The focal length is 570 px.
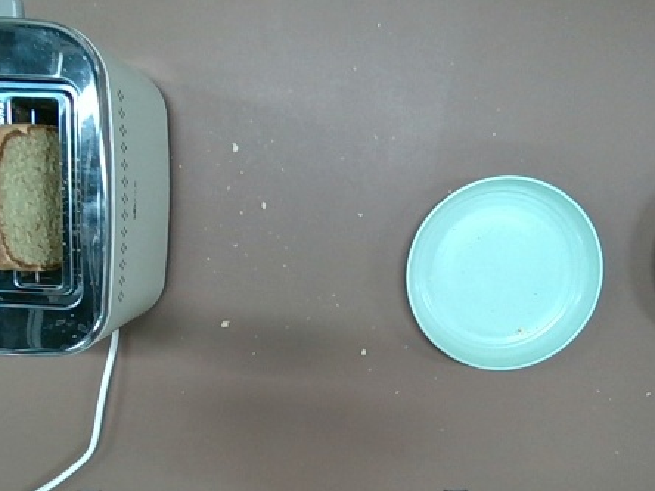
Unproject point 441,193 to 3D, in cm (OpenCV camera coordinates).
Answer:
(11.6, -5.2, 59.3)

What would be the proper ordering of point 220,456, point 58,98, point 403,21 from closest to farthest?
point 58,98, point 403,21, point 220,456

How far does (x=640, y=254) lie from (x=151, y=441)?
0.561 meters

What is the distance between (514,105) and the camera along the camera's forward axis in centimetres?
58.6

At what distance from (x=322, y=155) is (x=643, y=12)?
342 mm

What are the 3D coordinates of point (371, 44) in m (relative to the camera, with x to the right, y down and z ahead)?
(0.042, -0.197, 0.580)

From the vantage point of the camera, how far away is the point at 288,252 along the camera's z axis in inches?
23.52

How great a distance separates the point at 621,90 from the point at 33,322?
0.580 metres

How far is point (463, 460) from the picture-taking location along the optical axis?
618 millimetres

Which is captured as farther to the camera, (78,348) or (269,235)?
(269,235)

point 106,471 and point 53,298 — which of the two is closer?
point 53,298

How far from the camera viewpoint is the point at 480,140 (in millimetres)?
589

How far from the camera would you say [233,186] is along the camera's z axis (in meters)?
0.591

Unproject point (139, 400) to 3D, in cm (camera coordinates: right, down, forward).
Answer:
(-20.7, 17.0, 61.1)

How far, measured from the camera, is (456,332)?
594mm

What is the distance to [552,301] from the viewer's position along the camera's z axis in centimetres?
59.3

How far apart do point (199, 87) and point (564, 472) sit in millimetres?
567

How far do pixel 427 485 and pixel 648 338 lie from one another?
28.5 cm

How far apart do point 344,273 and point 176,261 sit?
177mm

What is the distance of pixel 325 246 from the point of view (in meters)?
0.597

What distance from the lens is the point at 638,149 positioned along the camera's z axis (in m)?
0.590

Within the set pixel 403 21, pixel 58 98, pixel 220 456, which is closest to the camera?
pixel 58 98

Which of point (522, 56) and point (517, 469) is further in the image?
point (517, 469)
